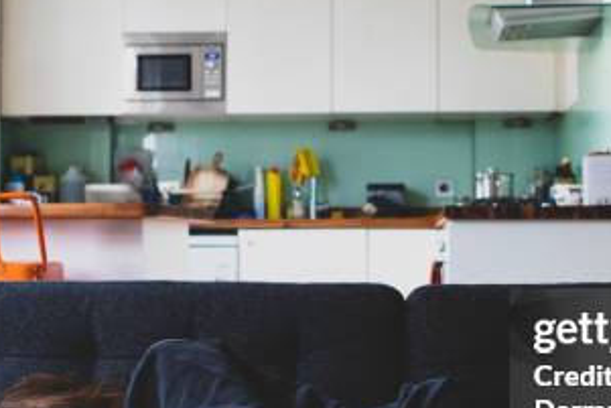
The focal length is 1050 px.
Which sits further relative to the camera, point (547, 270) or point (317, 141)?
point (317, 141)

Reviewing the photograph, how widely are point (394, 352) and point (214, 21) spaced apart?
13.4 feet

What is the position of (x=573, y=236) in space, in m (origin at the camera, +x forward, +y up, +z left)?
(3.46, -0.11, -0.89)

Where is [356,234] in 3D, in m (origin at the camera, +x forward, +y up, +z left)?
(5.44, -0.16, -0.26)

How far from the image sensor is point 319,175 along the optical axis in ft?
20.2

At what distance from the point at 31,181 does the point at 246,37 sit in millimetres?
1514

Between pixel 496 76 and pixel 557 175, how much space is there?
665 mm

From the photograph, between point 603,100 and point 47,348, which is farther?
point 603,100

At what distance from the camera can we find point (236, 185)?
20.2ft

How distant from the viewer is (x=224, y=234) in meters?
5.53

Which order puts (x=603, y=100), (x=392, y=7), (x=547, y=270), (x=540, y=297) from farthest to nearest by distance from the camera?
(x=392, y=7), (x=603, y=100), (x=547, y=270), (x=540, y=297)

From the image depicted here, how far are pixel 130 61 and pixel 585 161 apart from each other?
9.69 ft

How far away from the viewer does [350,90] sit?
5.73 metres

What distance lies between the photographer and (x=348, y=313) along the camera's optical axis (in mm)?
2000

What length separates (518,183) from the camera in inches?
238

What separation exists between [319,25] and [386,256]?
1320 millimetres

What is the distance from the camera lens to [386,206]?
19.5ft

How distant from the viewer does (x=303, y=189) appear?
6117 mm

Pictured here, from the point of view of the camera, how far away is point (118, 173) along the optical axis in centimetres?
630

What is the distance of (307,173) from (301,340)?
13.4 feet

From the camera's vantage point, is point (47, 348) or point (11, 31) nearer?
point (47, 348)

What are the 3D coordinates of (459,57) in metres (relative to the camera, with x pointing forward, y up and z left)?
(5.66, 0.79, -0.83)

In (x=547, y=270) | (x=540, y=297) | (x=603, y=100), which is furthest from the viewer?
(x=603, y=100)
